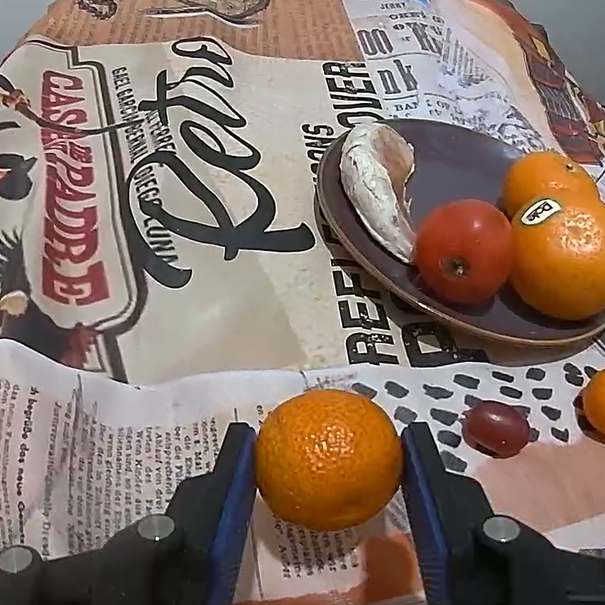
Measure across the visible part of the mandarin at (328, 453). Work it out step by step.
True span: about 3.4 cm
Edge pixels: (328, 389), (328, 531)
Span in pixels = 531 - 389 = 142 px
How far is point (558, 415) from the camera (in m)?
0.203
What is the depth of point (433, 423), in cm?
19.3
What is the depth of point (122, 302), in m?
0.216
